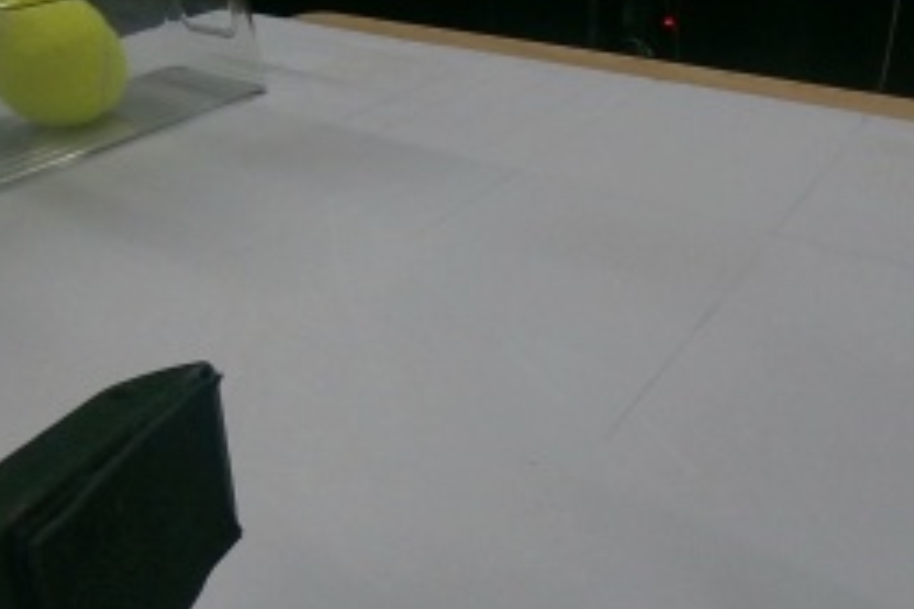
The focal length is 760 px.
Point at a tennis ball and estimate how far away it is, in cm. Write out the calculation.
Location: (47, 43)
Endpoints: (3, 101), (92, 12)
Size in the image = √((92 - 3)² + (101 - 12)²) = 126 px
Actual size ≈ 5.7 cm
Depth = focal length · actual size / size in the image = 760 · 5.7 / 126 = 34.4 cm
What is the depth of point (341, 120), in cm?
40.1
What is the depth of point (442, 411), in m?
0.21
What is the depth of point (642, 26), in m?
1.83
